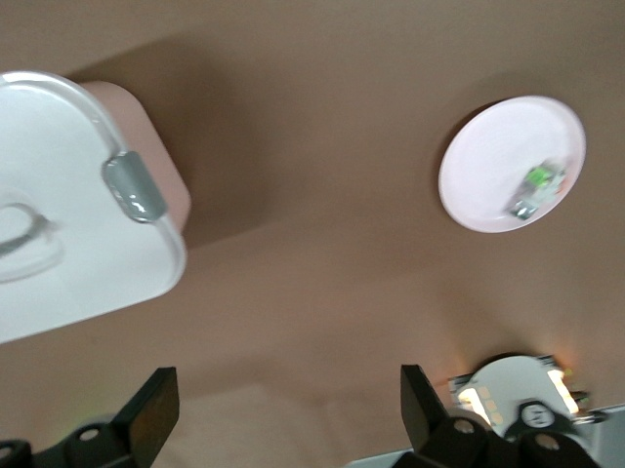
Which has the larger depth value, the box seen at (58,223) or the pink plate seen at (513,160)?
The more distant is the pink plate.
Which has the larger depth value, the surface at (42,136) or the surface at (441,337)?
The more distant is the surface at (441,337).
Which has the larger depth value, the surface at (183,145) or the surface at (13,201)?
The more distant is the surface at (183,145).
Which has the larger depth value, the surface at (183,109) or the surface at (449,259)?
The more distant is the surface at (449,259).
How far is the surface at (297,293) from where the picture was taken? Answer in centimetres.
I'd say 60.5 centimetres.
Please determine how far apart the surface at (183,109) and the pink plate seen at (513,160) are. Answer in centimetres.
My estimate is 42.8 centimetres.
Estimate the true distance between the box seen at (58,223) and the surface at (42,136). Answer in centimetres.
Around 8.5 centimetres, point to point.
